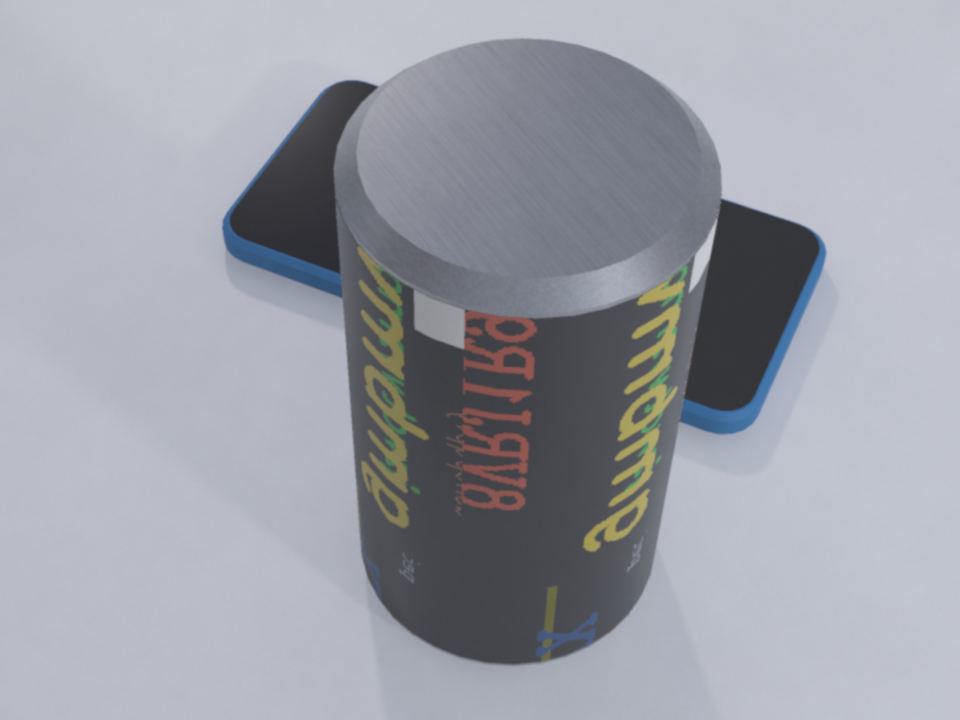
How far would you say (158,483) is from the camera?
0.378m

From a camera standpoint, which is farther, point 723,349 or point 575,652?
point 723,349

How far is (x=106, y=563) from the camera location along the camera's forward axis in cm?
36.4

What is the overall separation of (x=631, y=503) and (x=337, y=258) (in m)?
0.131

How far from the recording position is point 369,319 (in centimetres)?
27.9

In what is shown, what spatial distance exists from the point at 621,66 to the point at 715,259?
0.133 m

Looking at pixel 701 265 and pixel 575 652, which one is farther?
pixel 575 652

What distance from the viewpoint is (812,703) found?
1.133 ft

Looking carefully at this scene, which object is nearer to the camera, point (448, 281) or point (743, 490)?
point (448, 281)

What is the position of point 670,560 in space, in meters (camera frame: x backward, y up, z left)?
(-0.367, -0.045, -0.043)

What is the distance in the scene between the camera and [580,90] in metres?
0.284

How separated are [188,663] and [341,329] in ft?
0.321

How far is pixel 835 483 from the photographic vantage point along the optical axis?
38.1 cm

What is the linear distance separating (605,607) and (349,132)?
118 millimetres

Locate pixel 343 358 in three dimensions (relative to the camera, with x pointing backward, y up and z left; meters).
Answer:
(-0.403, 0.000, 0.034)

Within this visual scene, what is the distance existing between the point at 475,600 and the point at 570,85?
0.106m

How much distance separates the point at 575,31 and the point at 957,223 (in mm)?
126

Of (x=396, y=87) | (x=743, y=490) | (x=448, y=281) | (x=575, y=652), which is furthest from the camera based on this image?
(x=743, y=490)

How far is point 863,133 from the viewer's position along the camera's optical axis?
45.7 cm

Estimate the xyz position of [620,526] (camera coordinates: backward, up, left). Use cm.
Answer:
(-31.6, -3.2, -2.7)

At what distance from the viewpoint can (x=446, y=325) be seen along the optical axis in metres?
0.263

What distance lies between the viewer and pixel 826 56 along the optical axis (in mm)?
478

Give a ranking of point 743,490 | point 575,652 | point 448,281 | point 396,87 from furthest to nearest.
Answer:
point 743,490
point 575,652
point 396,87
point 448,281
